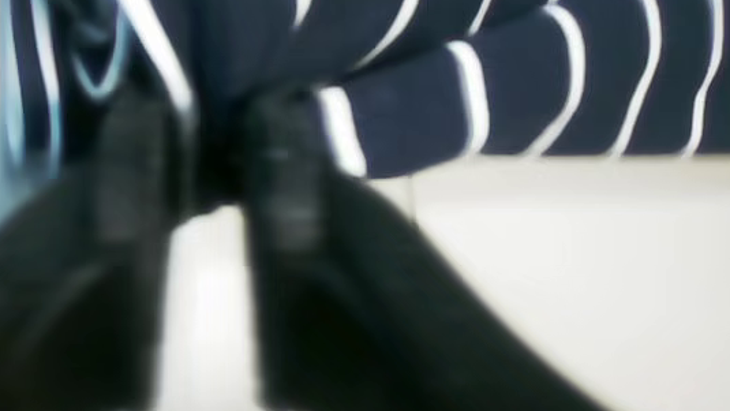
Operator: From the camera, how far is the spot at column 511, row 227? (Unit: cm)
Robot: 19.9 cm.
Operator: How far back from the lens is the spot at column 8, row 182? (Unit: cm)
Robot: 11.6 cm.
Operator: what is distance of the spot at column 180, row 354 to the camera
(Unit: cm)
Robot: 14.1 cm.
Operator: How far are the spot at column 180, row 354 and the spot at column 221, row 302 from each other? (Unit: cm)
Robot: 1.3 cm.
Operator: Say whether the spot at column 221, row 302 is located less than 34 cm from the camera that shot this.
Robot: Yes.
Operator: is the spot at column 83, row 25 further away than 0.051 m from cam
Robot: Yes.
